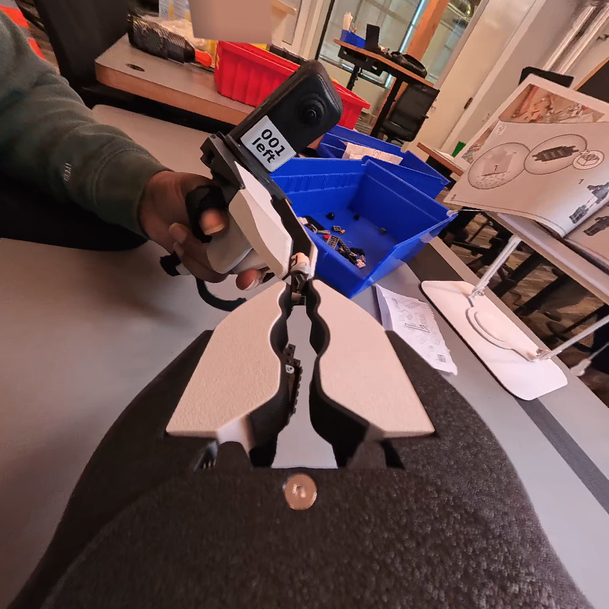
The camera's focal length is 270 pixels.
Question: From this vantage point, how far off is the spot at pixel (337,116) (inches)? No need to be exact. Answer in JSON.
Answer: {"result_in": 8}

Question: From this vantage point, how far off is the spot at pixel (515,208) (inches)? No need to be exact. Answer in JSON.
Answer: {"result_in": 13}

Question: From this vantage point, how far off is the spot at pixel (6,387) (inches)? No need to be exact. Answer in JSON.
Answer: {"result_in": 7}

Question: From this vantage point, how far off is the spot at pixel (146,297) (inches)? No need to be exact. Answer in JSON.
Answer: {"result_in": 10}

